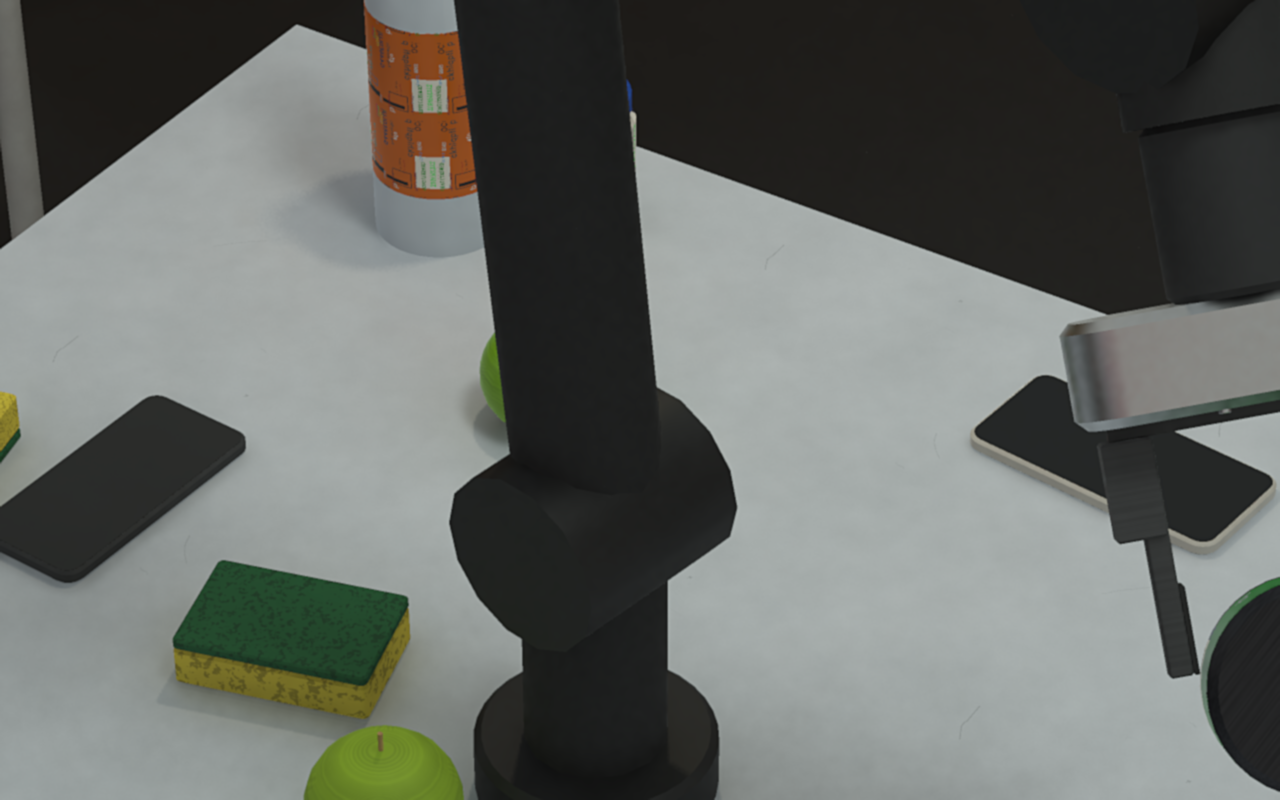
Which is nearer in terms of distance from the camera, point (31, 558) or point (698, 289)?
point (31, 558)

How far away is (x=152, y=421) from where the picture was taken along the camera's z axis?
218.1 centimetres

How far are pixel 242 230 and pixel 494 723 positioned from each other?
487mm

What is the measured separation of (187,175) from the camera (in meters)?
2.38

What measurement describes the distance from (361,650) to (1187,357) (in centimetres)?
59.1

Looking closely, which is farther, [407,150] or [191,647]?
[407,150]

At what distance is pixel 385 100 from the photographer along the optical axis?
2.26 m

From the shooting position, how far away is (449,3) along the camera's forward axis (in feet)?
7.26

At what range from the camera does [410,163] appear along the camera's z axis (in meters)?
2.28

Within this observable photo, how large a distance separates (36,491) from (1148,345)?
78.3cm

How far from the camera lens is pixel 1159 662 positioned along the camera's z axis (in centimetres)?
203.7

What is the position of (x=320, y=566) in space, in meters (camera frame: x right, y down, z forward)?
(-0.165, 0.086, 2.098)

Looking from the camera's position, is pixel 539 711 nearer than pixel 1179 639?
No

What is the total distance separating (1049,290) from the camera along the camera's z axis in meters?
3.34

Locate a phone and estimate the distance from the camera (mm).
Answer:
(115, 487), 2136 mm

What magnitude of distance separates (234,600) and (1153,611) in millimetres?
465

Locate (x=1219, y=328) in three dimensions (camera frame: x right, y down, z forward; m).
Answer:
(0.219, -0.027, 1.542)

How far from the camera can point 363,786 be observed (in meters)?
1.87
